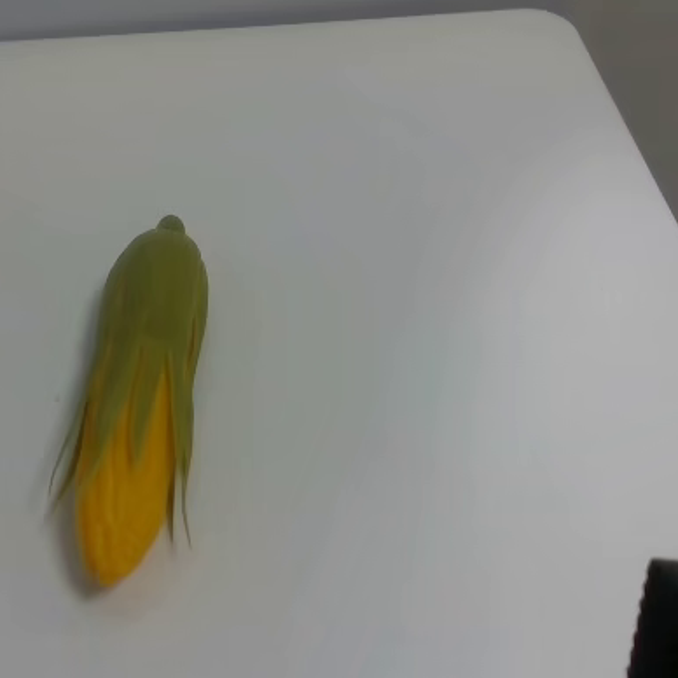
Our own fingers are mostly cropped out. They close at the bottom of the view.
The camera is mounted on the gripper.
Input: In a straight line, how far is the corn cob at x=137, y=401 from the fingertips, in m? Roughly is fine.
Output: ~0.32 m
